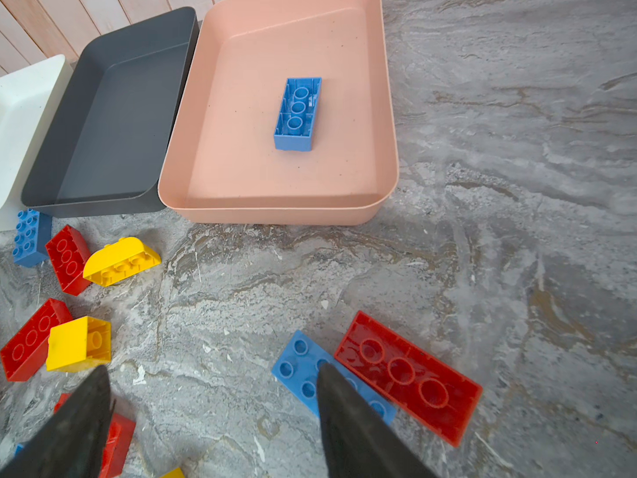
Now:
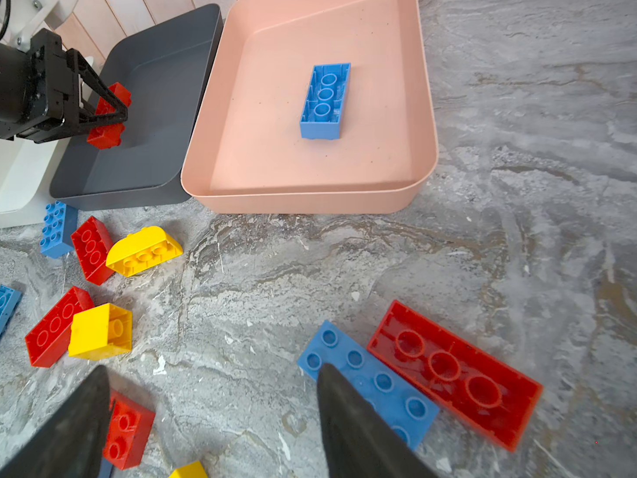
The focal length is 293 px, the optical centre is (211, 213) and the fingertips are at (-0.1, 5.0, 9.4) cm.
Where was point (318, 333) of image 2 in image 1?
[290, 342]
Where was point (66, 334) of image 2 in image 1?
[43, 348]
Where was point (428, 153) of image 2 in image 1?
[390, 170]
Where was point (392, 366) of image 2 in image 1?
[356, 372]
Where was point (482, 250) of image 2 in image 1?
[436, 261]
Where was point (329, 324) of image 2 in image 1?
[300, 333]
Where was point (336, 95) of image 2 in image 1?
[308, 109]
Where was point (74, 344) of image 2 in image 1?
[52, 358]
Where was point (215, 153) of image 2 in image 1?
[192, 162]
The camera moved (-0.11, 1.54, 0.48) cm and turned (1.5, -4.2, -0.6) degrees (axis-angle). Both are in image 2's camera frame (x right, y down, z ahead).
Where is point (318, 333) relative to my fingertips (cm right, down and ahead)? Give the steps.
Match in image 1: (290, 342)
Lens distortion: small
Corrected for the turn = (290, 342) rotated by (-1.5, 4.2, 0.6) degrees = (313, 355)
Disparity in y = 355 − 333 = 22 px
Pixels from centre = 355 − 213 = 142 px
Depth = (focal length × move down − pixels from centre × move ahead) ÷ disparity = (293 × 1.54 − 142 × 0.48) ÷ 22 = (451.22 − 68.16) ÷ 22 = 383.06 ÷ 22 = 17.4 cm
Right of the camera ≈ 6.4 cm
Down from the camera ≈ 6.7 cm
Offset = (right, down, depth) − fingertips = (6.4, 6.7, 17.4) − (-0.1, 5.0, 9.4) = (6.5, 1.7, 8.0) cm
Is that point where the fingertips would close? no
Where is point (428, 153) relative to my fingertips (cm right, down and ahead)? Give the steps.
Match in image 1: (390, 170)
Lens distortion: small
Corrected for the turn = (390, 170) rotated by (-1.5, 4.2, 0.6) degrees = (421, 178)
Disparity in y = 178 − 153 = 25 px
Pixels from centre = 178 − 213 = -35 px
Depth = (focal length × move down − pixels from centre × move ahead) ÷ disparity = (293 × 1.54 − (-35) × 0.48) ÷ 25 = (451.22 − (-16.8)) ÷ 25 = 468.02 ÷ 25 = 18.7 cm
Right of the camera ≈ 13.9 cm
Down from the camera ≈ -3.6 cm
Offset = (right, down, depth) − fingertips = (13.9, -3.6, 18.7) − (-0.1, 5.0, 9.4) = (14.0, -8.6, 9.3) cm
Is that point where the fingertips would close? no
